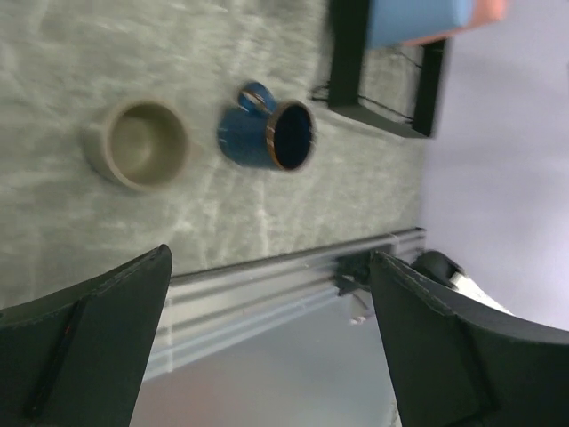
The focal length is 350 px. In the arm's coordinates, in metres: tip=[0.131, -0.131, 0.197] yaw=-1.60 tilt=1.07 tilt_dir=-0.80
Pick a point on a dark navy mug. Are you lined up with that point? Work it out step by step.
Dark navy mug: at (265, 133)
Where the gripper would land if it went straight down: (83, 207)
Gap right in the image ≈ 0.118 m
Gap up in the image ≈ 0.057 m
Image right, in the arm's axes = (cos(yaw), sin(yaw)) = (cos(-1.60), sin(-1.60)) = (-0.029, -1.000)
Image up, in the arm's axes = (-sin(yaw), cos(yaw)) = (1.000, -0.029)
Move = gap right × image right + gap up × image up = 0.118 × (-0.029, -1.000) + 0.057 × (1.000, -0.029) = (0.054, -0.120) m
Target = tip + move = (0.131, -0.131) + (0.054, -0.120) = (0.185, -0.251) m
Length of the move = √(0.054² + (-0.120)²) = 0.132 m
Lined up (within 0.02 m)? 0.132 ≥ 0.02, so no
